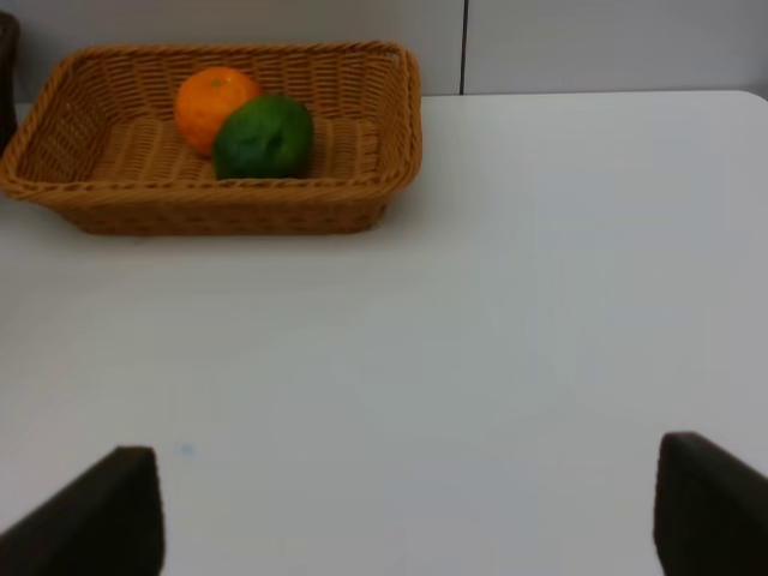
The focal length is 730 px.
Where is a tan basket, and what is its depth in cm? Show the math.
Location: (407, 108)
Endpoints: (10, 143), (422, 137)
Size in pixels = sqrt((422 - 10)^2 + (143 - 137)^2) = 412 px
Actual size ≈ 29.9 cm
Distance from the camera = focal length * actual size / size in pixels = 730 * 29.9 / 412 = 53.0 cm
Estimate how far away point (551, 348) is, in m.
0.472
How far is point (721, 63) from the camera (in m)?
0.653
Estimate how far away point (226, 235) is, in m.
0.556
